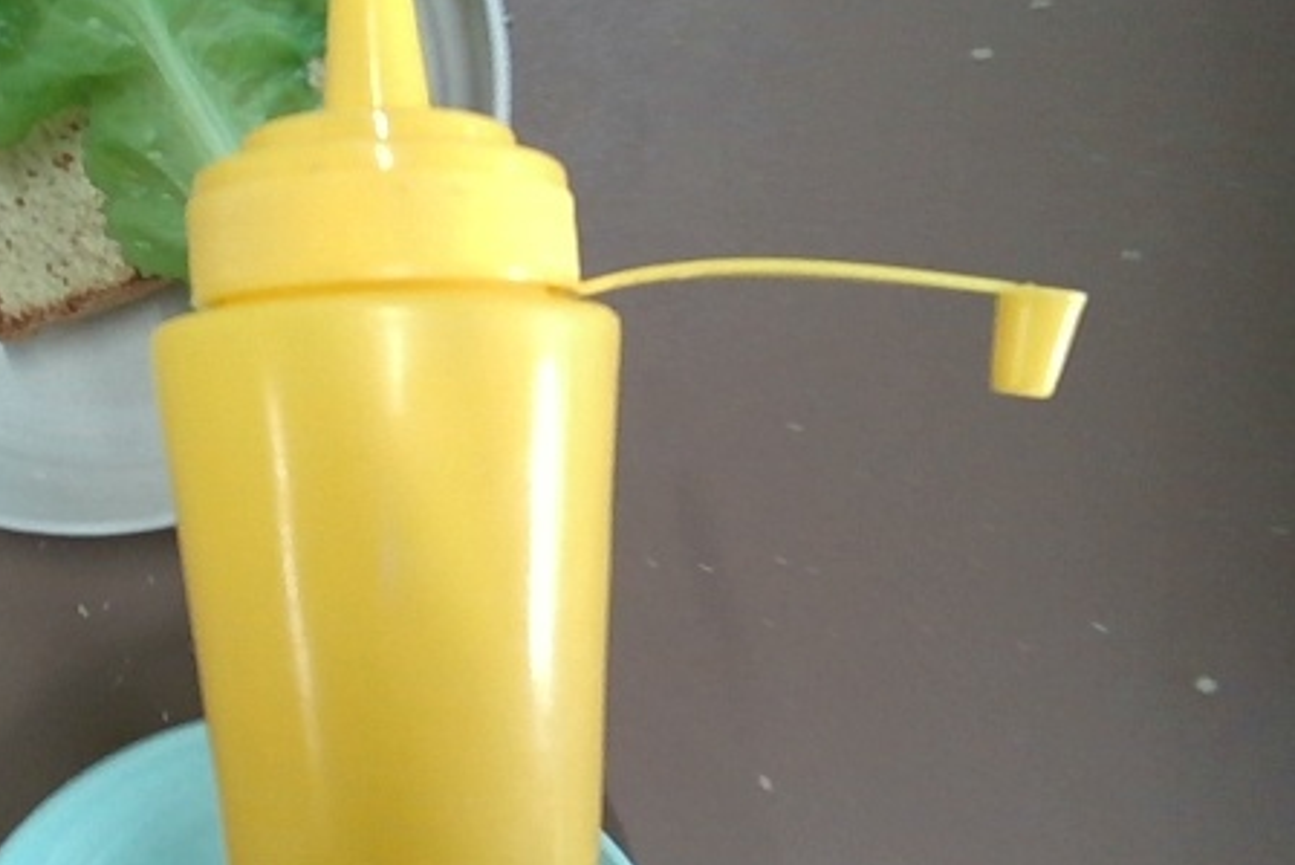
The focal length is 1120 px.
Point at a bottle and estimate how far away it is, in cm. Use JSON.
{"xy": [388, 377], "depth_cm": 8.3}
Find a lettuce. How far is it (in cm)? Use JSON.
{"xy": [145, 1], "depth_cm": 21.5}
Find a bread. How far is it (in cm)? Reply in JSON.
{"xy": [24, 203], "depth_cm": 25.3}
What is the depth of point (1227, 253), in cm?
29.0
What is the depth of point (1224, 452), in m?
0.298
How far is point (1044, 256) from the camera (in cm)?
28.8
